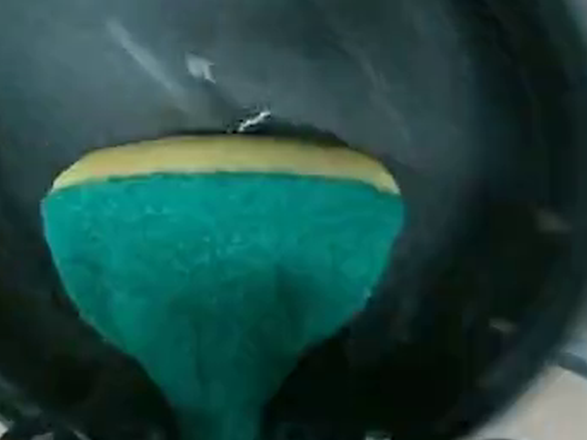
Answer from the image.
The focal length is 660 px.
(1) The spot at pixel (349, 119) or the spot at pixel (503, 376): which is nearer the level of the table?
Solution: the spot at pixel (349, 119)
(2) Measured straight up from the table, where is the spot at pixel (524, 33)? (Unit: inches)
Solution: approx. 0.6 inches
